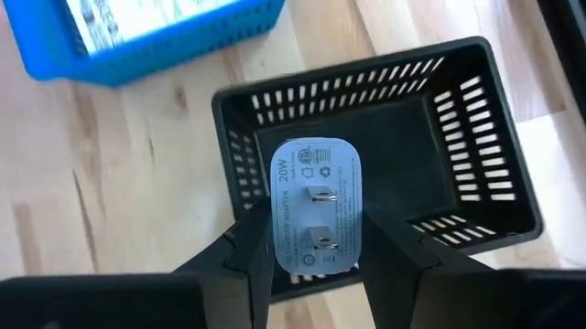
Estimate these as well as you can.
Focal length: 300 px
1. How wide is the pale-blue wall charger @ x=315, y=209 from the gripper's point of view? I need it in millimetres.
~28 millimetres
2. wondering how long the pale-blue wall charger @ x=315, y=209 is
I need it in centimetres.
~4.3 centimetres
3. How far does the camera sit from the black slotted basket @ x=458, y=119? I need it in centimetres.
~19.2 centimetres
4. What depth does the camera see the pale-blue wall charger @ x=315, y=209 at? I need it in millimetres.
~90 millimetres
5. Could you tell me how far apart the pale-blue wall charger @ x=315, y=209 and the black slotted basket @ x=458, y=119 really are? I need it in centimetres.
~15.1 centimetres
